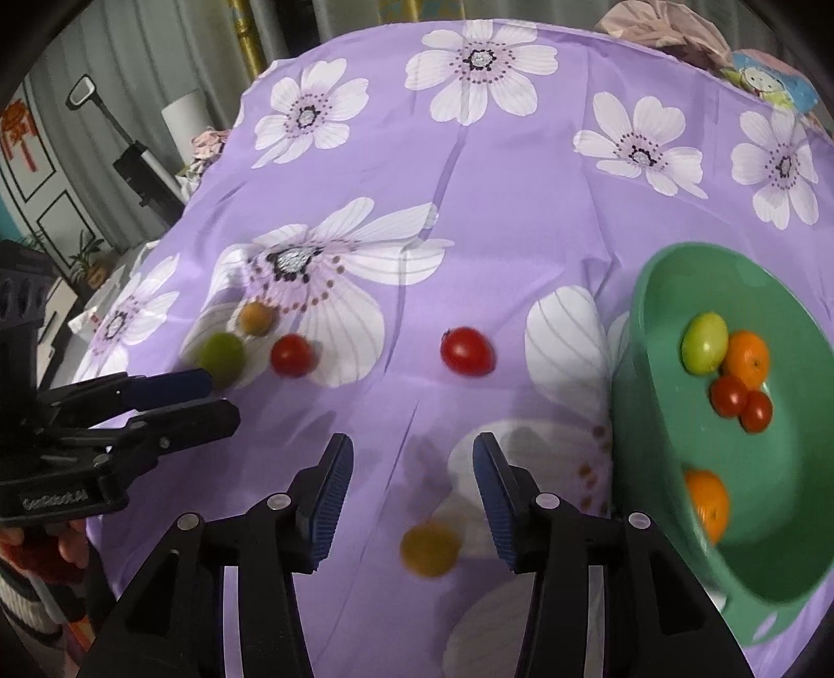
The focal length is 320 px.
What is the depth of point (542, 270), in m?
0.192
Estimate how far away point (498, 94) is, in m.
0.363
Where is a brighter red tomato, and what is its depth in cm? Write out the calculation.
Location: (467, 354)
Endpoints: (440, 351), (493, 351)
Size in the image = 493 - 440 = 53 px
Real size ≈ 3.0 cm
Distance = focal length × real size / size in the image = 320 × 3.0 / 53 = 18.1 cm
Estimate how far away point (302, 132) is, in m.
0.468
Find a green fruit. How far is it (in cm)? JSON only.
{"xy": [221, 356], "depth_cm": 19.7}
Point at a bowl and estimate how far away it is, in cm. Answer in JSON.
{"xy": [670, 446], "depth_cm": 7.3}
